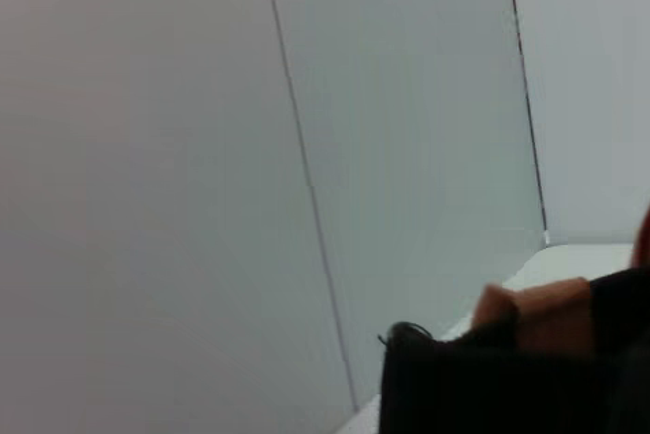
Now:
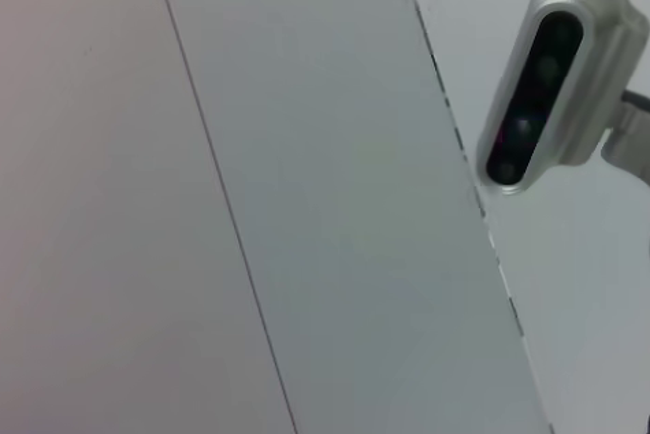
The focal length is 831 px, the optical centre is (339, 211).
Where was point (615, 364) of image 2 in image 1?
[614, 130]
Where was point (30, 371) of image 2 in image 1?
[41, 33]
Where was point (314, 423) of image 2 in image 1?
[319, 142]
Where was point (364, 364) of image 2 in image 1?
[373, 94]
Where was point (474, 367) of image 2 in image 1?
[476, 116]
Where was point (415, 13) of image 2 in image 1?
out of view
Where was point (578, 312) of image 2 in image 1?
[588, 74]
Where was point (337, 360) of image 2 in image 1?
[347, 84]
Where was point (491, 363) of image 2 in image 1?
[493, 115]
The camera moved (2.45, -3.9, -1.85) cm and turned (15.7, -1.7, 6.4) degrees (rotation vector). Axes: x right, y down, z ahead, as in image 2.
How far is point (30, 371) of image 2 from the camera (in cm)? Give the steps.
In image 1: (41, 33)
Lens distortion: small
With the camera's turn undone = (41, 33) rotated by (-15.7, 1.7, -6.4) degrees = (68, 296)
Shift in y = 296 - 371 = -75 px
Pixels from centre = 296 - 211 = 85 px
Depth = (focal length * move down - pixels from centre * move ahead) / shift = (831 * (-3.9) - 85 * (-1.85)) / (-75) = (-3240.9 - (-157.25)) / (-75) = -3083.65 / (-75) = 41.1 cm
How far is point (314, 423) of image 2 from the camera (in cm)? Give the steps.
In image 1: (319, 142)
Lens distortion: small
With the camera's turn undone = (319, 142) rotated by (-15.7, 1.7, -6.4) degrees = (349, 373)
Shift in y = 373 - 423 = -50 px
Pixels from centre = 373 - 211 = 162 px
Depth = (focal length * move down - pixels from centre * move ahead) / shift = (831 * (-3.9) - 162 * (-1.85)) / (-50) = (-3240.9 - (-299.7)) / (-50) = -2941.2 / (-50) = 58.8 cm
